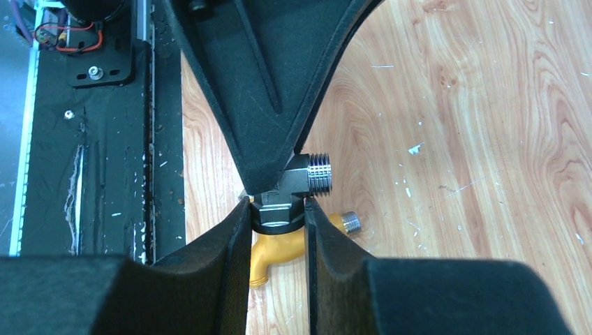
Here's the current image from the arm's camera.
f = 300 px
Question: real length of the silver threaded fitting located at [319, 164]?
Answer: 1.8 centimeters

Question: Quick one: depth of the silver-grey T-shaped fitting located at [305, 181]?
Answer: 12.7 centimeters

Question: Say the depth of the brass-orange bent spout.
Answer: 25.0 centimeters

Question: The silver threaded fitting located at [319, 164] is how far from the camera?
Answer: 12.7 centimeters

